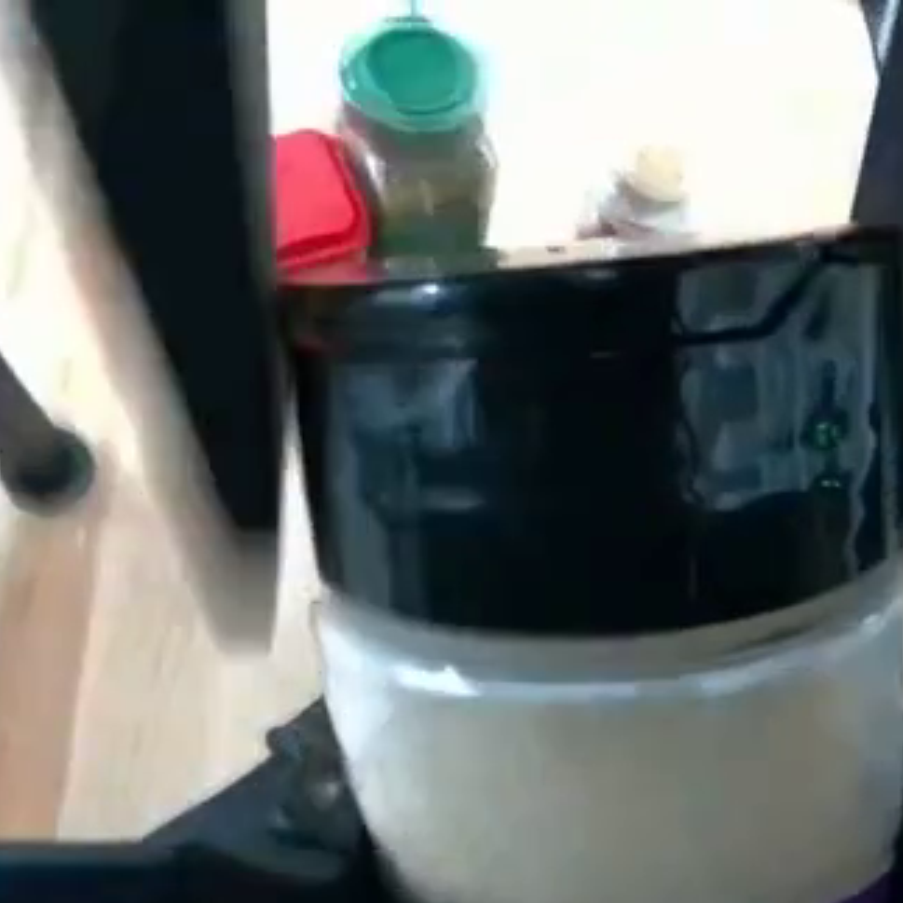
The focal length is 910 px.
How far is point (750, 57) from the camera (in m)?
0.395
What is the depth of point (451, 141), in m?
0.280
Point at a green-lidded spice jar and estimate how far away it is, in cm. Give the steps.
Location: (409, 71)
Opposite edges: (350, 148), (485, 124)
Span in pixels = √((485 - 350)² + (148 - 124)²) = 137 px
Real span ≈ 4.3 cm
Distance = focal length · real span / span in pixels = 910 · 4.3 / 137 = 28.6 cm
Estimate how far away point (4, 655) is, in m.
0.280
